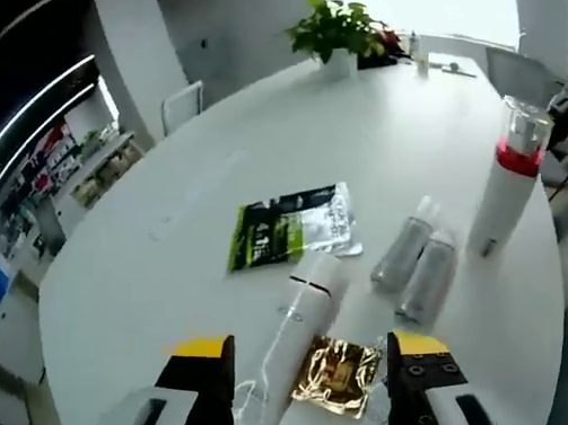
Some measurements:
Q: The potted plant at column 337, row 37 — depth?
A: Around 66.5 centimetres.
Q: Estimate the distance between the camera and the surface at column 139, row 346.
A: That's 23.0 centimetres.
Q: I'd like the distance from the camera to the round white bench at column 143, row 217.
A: Approximately 45.1 centimetres.
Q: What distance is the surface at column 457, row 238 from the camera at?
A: The camera is 21.2 centimetres from the surface at column 457, row 238.
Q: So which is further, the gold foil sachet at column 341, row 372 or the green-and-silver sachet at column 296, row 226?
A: The green-and-silver sachet is further.
